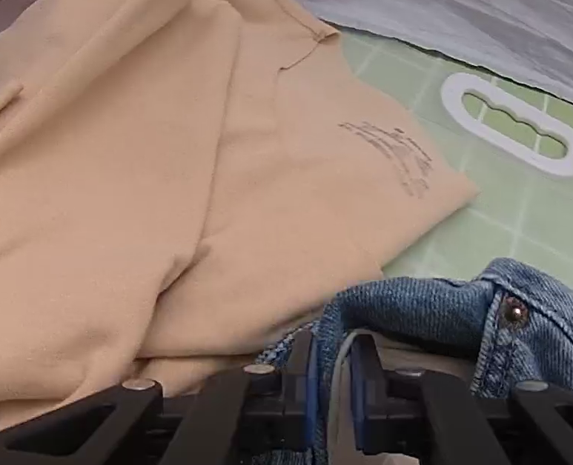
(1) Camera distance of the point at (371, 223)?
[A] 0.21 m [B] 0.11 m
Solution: A
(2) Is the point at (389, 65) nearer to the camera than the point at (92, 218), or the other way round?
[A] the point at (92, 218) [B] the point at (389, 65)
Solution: A
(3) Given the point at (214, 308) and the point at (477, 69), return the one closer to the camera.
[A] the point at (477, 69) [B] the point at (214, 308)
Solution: B
